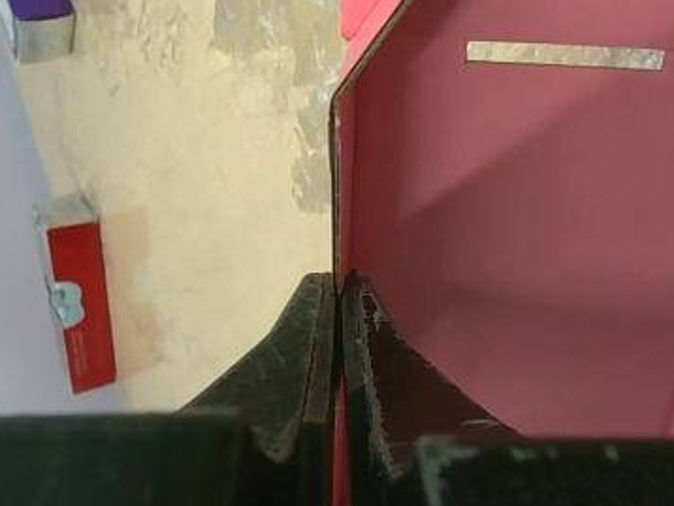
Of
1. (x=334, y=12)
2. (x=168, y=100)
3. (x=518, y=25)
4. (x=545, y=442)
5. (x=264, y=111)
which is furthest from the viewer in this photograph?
(x=168, y=100)

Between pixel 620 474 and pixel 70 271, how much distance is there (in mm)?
627

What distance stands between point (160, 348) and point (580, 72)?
1.492 ft

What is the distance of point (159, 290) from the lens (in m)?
0.51

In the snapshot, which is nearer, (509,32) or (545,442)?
(545,442)

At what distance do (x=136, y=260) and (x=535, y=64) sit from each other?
0.44 m

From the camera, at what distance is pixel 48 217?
598 mm

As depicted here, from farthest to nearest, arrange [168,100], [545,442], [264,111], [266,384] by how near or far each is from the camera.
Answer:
[168,100] → [264,111] → [266,384] → [545,442]

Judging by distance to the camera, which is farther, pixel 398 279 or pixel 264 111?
pixel 264 111

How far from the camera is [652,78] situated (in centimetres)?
13.1

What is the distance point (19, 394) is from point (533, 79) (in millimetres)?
699

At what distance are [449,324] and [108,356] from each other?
57.6cm

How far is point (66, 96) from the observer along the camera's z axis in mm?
592

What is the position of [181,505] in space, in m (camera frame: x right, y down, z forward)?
(-0.007, 0.011, 0.032)

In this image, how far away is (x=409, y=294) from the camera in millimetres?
160

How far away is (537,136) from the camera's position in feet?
0.46

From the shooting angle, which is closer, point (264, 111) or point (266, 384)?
point (266, 384)

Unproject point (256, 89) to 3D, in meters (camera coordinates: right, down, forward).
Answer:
(-0.033, -0.068, 0.303)

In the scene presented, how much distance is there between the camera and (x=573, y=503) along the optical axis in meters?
0.03

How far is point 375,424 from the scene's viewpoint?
0.08 m

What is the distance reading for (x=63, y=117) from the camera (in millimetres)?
624

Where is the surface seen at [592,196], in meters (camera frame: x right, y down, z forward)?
(0.050, -0.011, 0.145)

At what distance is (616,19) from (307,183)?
174 millimetres
